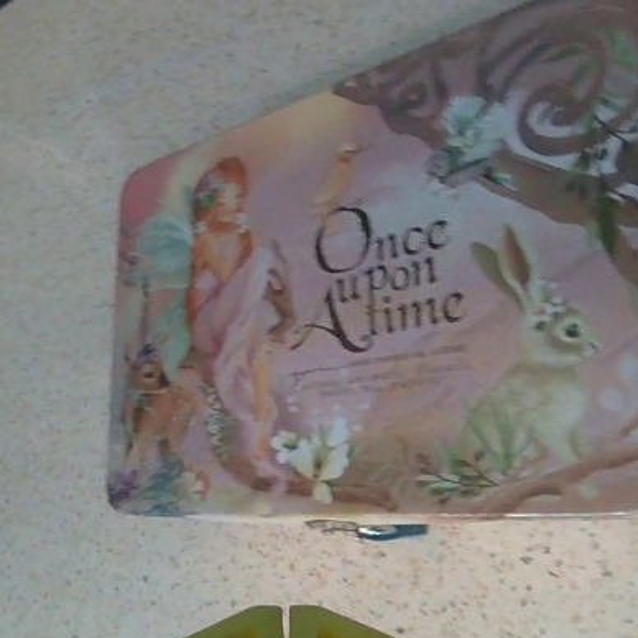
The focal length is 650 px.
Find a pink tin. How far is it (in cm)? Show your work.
Position in the image: (392, 296)
Opposite edges: (392, 60), (398, 514)
Apparent size = sqrt((398 - 392)^2 + (514 - 60)^2) = 454 px
True size: about 17.6 cm
Depth = focal length * true size / apparent size = 650 * 17.6 / 454 = 25.2 cm
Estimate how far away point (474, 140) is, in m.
0.228
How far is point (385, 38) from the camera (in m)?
0.357
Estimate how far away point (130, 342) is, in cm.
31.8
